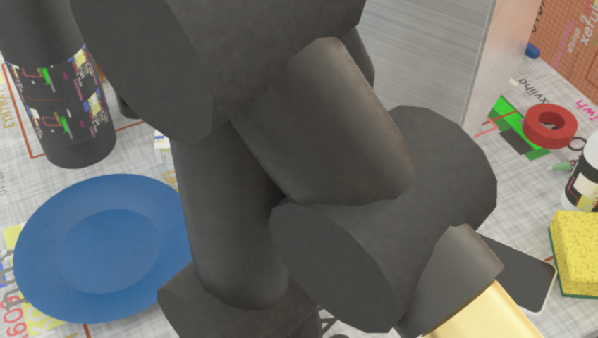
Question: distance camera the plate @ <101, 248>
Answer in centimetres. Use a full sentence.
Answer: From where the picture was taken, the plate @ <101, 248> is about 69.8 cm away.

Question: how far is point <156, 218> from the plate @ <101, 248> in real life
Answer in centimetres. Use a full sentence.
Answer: The real-world distance between the plate @ <101, 248> and point <156, 218> is approximately 6.6 cm.

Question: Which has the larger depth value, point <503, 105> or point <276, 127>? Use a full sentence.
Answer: Of point <503, 105> and point <276, 127>, the one sitting further away is point <503, 105>.

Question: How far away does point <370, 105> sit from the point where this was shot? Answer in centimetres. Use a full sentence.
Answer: In this image, the depth of point <370, 105> is roughly 35.3 cm.

